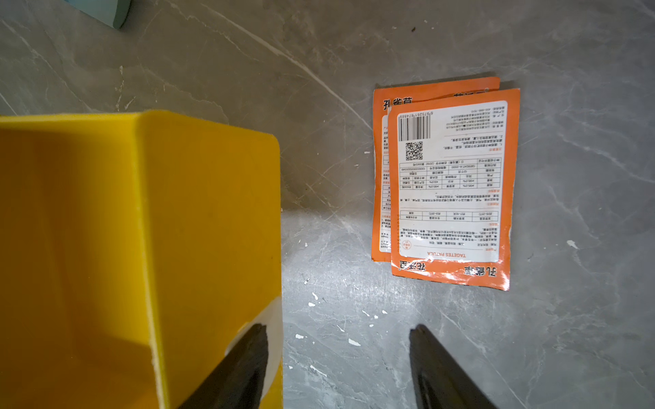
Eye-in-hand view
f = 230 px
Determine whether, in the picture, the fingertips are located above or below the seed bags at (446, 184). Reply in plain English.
The fingertips appear below the seed bags at (446, 184) in the picture.
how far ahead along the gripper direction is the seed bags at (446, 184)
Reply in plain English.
About 15.1 centimetres, forward only.
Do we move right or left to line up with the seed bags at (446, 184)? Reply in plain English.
From what I can see, right.
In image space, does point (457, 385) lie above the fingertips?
No.
